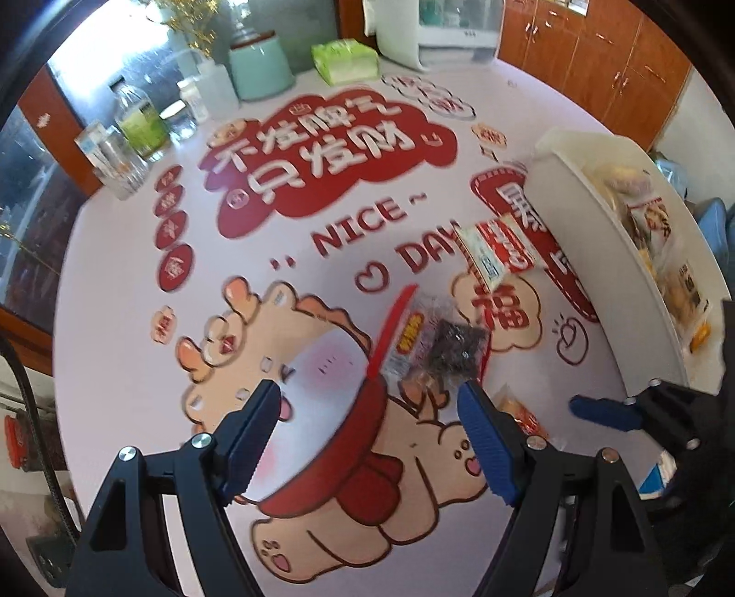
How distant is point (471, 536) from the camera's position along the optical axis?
15.3cm

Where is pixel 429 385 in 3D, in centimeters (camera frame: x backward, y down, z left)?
(-20.1, 5.5, -4.7)

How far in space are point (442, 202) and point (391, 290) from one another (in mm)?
115

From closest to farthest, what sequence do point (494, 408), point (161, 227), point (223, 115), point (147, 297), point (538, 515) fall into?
point (538, 515), point (494, 408), point (147, 297), point (161, 227), point (223, 115)

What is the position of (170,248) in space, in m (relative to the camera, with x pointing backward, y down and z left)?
(-0.268, -0.074, 0.229)

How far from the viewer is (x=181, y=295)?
9.55 inches

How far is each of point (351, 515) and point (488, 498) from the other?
0.104 metres

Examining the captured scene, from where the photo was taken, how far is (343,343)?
21.7cm

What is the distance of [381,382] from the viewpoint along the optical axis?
0.670 ft

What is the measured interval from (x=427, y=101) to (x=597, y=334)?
407 millimetres

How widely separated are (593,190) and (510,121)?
0.270 meters

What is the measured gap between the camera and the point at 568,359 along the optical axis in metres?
0.198

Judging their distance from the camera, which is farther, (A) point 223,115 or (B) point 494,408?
(A) point 223,115

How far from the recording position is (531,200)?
0.252m

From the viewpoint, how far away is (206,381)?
21.0 cm

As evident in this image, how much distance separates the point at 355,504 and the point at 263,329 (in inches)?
6.18

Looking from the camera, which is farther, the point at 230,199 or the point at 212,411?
the point at 230,199

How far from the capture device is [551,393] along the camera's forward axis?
0.190 metres

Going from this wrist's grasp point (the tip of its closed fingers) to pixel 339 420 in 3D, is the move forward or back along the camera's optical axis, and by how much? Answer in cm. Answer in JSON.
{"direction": "forward", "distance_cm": 6.4}

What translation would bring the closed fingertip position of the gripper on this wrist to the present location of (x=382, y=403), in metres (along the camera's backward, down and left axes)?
(-0.068, 0.033, -0.012)

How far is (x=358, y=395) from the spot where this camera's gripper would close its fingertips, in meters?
0.076

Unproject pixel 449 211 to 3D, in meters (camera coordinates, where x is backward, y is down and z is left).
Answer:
(-0.260, -0.099, -0.083)

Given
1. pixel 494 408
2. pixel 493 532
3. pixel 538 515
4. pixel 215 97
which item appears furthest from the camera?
pixel 215 97

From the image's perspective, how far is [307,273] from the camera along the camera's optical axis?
0.792 feet

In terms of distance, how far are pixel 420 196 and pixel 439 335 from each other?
0.501 ft

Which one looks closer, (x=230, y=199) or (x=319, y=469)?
(x=319, y=469)

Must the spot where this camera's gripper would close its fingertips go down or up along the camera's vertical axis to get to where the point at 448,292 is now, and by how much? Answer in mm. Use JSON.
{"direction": "up", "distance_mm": 51}
